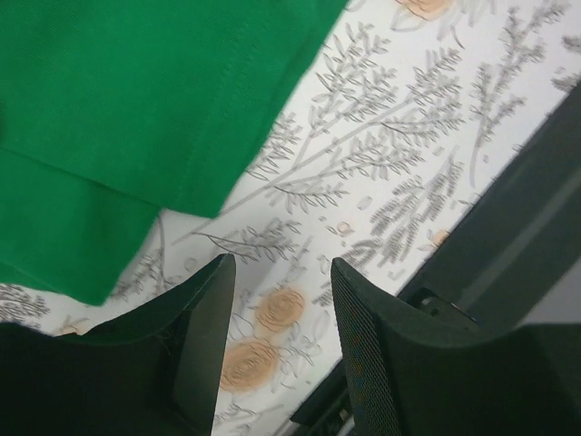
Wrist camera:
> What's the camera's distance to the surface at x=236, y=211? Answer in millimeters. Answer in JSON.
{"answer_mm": 163}
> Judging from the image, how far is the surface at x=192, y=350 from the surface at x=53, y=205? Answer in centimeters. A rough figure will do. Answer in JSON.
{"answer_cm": 9}
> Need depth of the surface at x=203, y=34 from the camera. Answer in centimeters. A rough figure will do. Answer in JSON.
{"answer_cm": 13}
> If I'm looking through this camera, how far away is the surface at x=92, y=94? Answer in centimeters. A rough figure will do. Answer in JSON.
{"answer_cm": 12}
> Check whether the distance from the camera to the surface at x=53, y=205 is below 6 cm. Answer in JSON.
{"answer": false}
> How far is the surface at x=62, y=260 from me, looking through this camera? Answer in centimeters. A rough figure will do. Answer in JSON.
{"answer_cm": 14}
